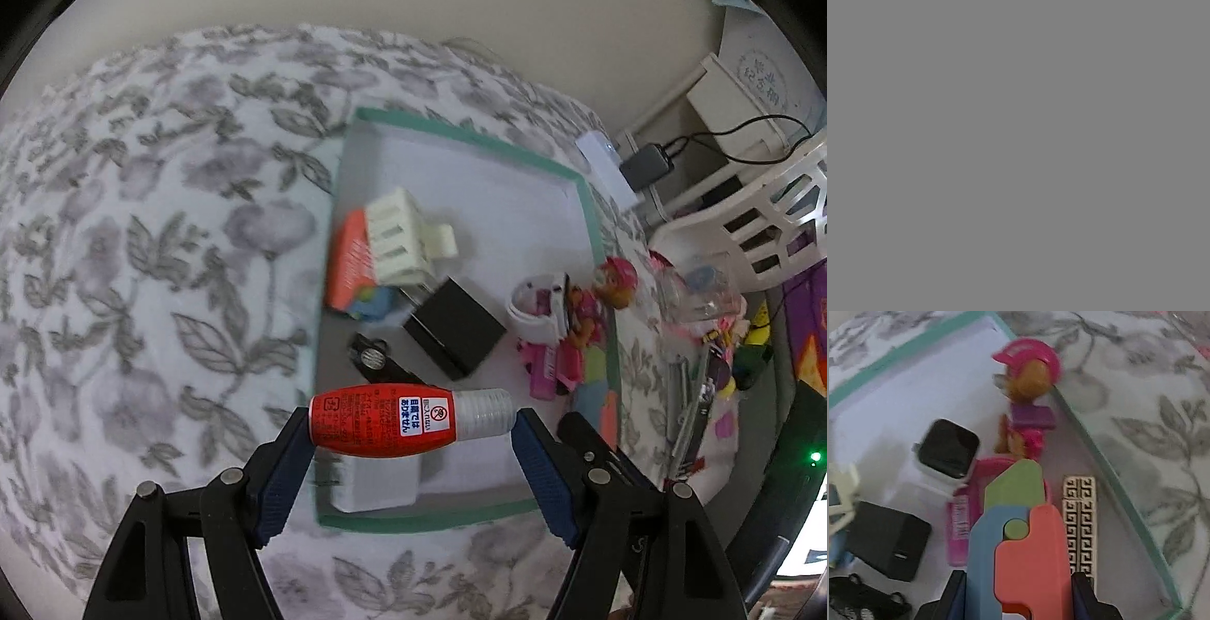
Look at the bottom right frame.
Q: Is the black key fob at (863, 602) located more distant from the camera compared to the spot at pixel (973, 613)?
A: yes
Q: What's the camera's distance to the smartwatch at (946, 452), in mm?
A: 157 mm
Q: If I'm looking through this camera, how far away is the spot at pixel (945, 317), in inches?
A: 12.1 in
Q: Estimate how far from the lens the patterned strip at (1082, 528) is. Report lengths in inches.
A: 6.1 in
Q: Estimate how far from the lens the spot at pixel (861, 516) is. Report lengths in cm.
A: 17.6 cm
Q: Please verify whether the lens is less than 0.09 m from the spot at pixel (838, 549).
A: no
